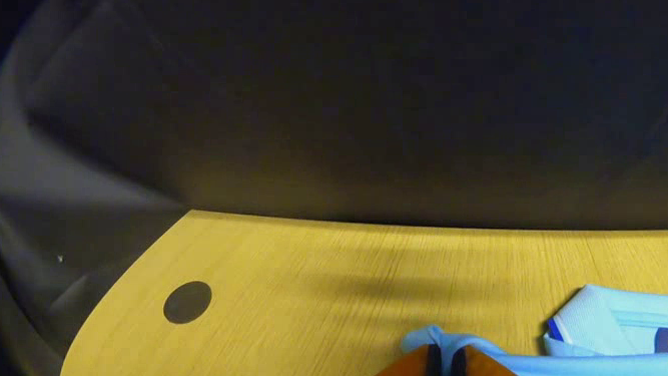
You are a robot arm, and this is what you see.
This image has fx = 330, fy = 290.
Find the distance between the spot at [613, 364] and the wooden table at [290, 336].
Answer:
The distance of the spot at [613, 364] from the wooden table at [290, 336] is about 19 cm.
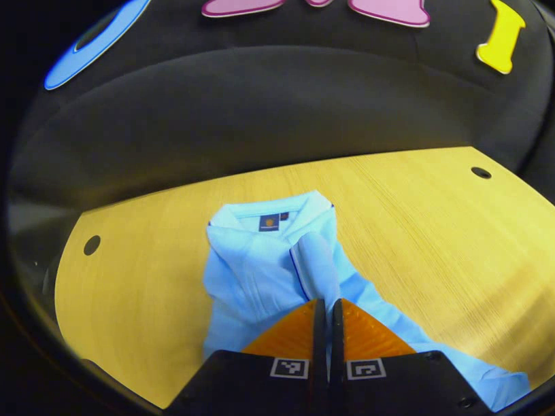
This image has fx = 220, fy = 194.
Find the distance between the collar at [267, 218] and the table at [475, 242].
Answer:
The distance of the collar at [267, 218] from the table at [475, 242] is about 30 cm.
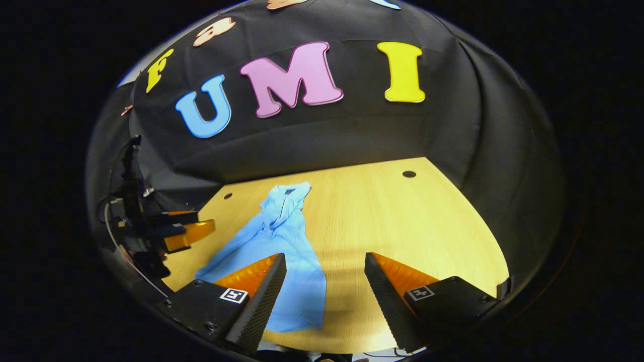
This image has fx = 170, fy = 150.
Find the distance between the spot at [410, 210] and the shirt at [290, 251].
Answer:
The distance of the spot at [410, 210] from the shirt at [290, 251] is about 34 cm.
